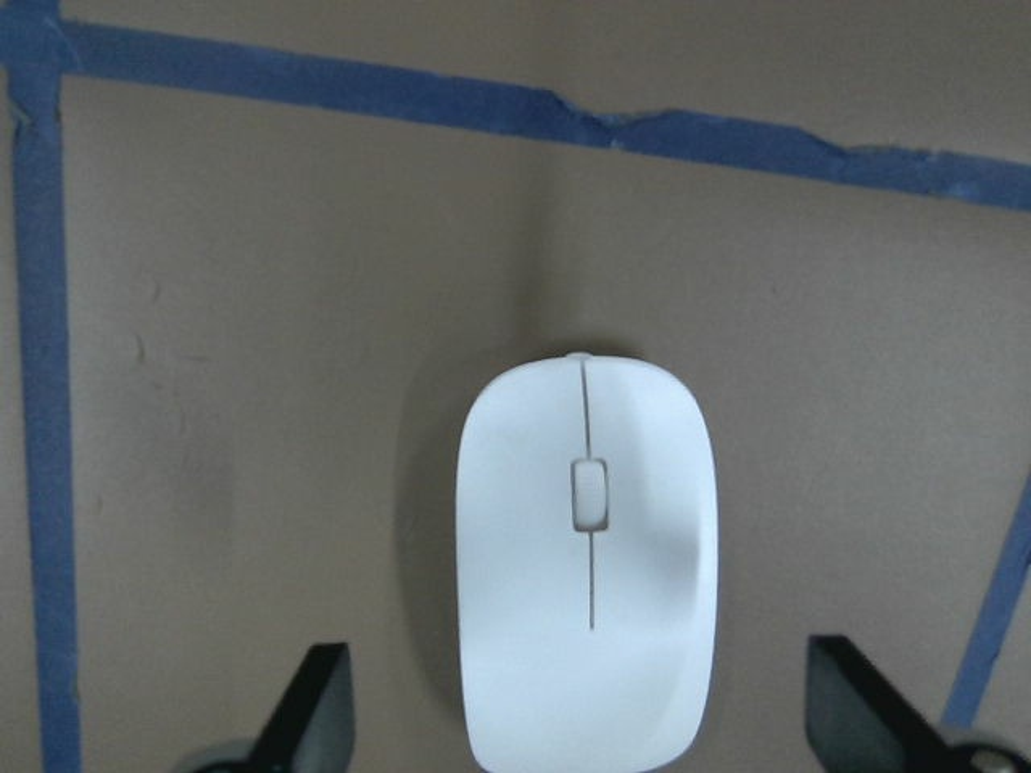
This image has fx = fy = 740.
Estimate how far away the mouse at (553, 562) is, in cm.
16.2
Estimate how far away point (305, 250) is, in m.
0.159
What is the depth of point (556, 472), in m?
0.158
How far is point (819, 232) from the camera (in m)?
0.165
